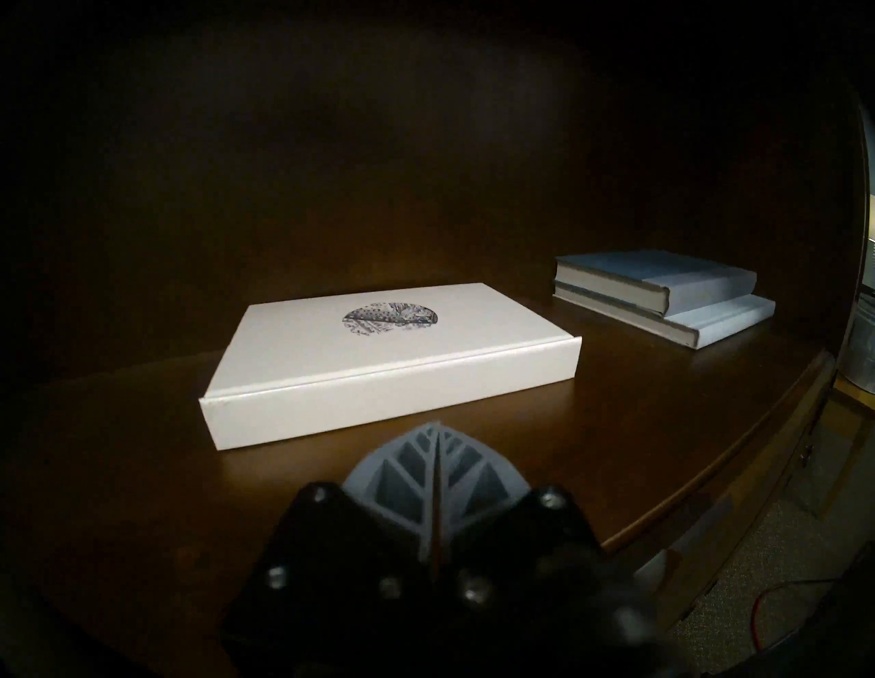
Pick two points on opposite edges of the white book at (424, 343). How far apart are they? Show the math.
Physical size ~ 22.7 cm
Opposite edges: (210, 382), (548, 321)
Size in pixels = sqrt((548 - 210)**2 + (382 - 321)**2) = 343 px
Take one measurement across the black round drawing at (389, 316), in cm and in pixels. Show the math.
Physical size ~ 7.2 cm
Opposite edges: (343, 323), (432, 310)
Size in pixels = sqrt((432 - 343)**2 + (323 - 310)**2) = 90 px
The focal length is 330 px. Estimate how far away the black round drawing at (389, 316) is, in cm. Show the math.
Distance from the camera = focal length * physical size / size in pixels = 330 * 7.2 / 90 = 26.4 cm
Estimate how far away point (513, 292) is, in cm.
41.6
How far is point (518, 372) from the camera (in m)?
0.217
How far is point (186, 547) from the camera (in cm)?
11.4
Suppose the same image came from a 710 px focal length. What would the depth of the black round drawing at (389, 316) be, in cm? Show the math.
Distance from the camera = focal length * physical size / size in pixels = 710 * 7.2 / 90 = 56.8 cm
